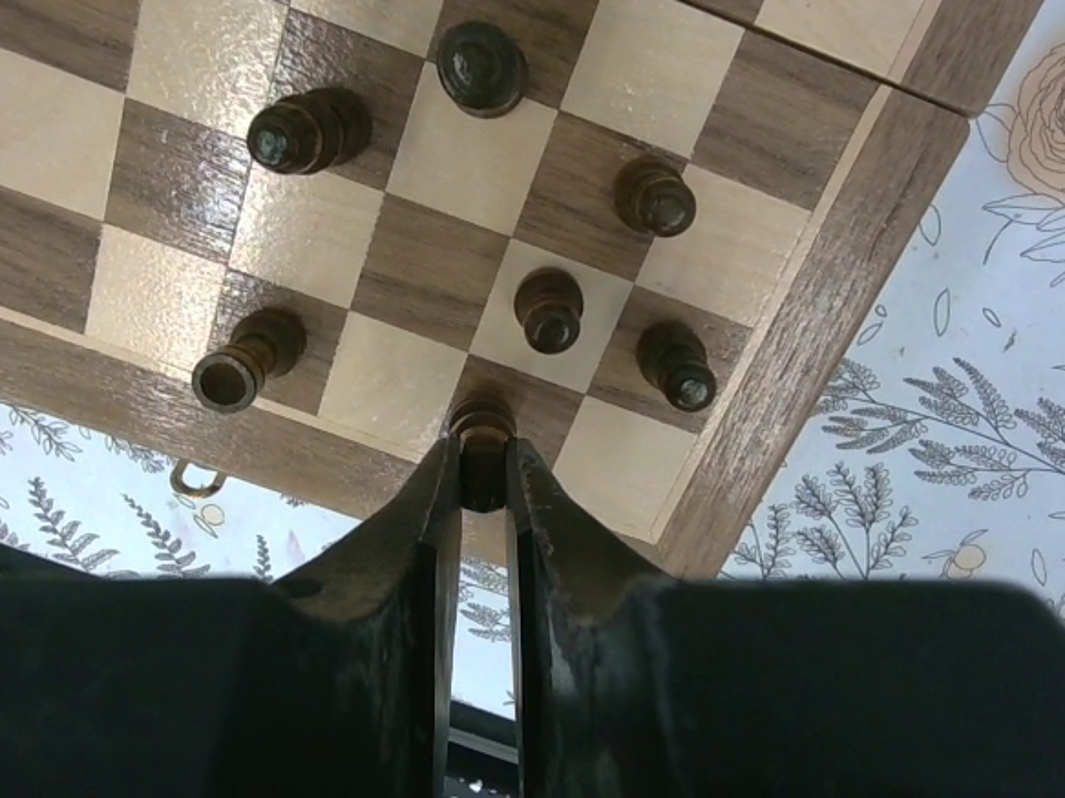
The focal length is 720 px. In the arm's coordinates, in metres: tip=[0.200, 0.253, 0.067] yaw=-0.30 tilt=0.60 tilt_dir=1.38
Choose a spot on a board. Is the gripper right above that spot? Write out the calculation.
Board: at (837, 298)
Spot straight below the gripper: (479, 460)
Offset right in the image ≈ 0.081 m
Offset up in the image ≈ 0.028 m
Image right, in the arm's axes = (cos(yaw), sin(yaw)) = (cos(-0.30), sin(-0.30)) = (0.955, -0.296)
Image up, in the arm's axes = (-sin(yaw), cos(yaw)) = (0.296, 0.955)
Move = offset right * image right + offset up * image up = 0.081 * (0.955, -0.296) + 0.028 * (0.296, 0.955) = (0.086, 0.003) m
Target = tip + move = (0.200, 0.253) + (0.086, 0.003) = (0.286, 0.256) m
Length of the move = sqrt(0.086^2 + 0.003^2) = 0.086 m
Lined up (within 0.02 m)? 0.086 >= 0.02, so no
